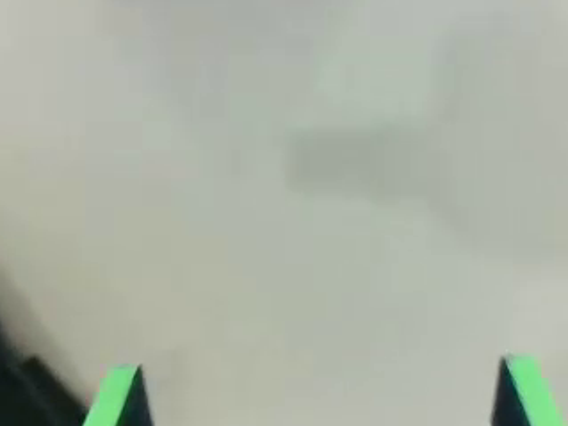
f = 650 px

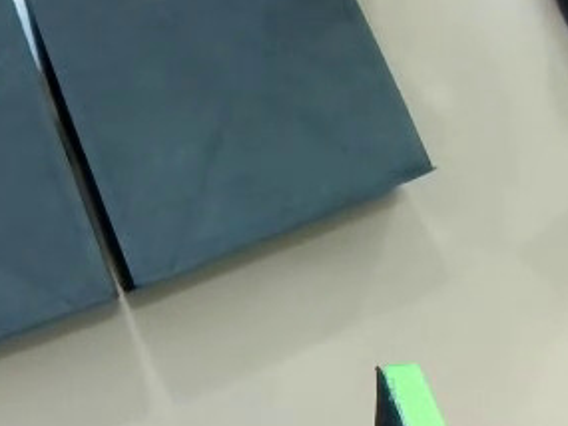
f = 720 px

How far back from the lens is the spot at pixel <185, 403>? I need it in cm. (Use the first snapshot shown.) 35.8 centimetres.
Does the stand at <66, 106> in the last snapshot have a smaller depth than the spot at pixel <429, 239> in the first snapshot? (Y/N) N.
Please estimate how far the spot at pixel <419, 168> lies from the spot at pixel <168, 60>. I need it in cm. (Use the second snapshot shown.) 18.1 centimetres.
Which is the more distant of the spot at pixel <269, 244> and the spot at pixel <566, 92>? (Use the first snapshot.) The spot at pixel <269, 244>.
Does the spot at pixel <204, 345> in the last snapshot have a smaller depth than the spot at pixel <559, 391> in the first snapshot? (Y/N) N.
